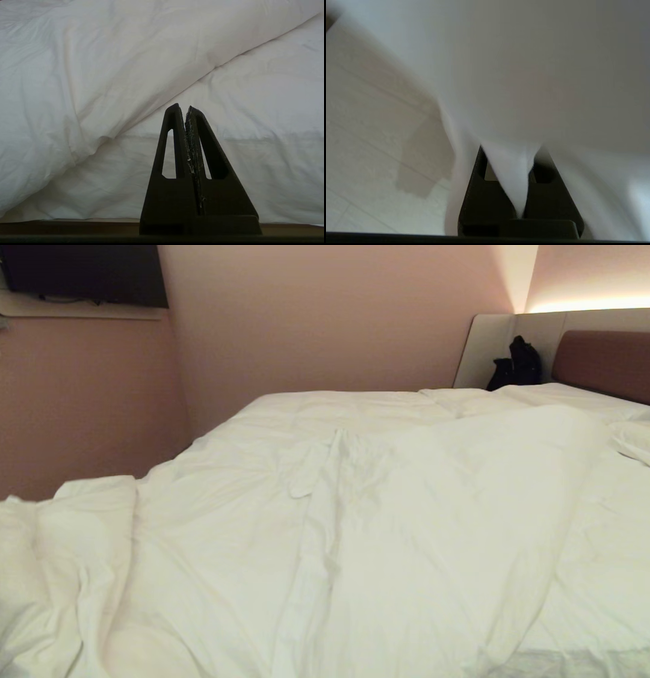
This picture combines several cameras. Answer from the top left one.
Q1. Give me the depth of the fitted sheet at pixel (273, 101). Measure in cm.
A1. 37.2 cm.

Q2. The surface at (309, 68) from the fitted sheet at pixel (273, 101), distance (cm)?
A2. 18.5 cm.

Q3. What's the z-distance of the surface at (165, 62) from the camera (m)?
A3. 0.358 m.

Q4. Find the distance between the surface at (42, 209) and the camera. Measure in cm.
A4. 46.4 cm.

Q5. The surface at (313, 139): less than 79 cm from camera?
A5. Yes.

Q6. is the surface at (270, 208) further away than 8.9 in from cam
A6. Yes.

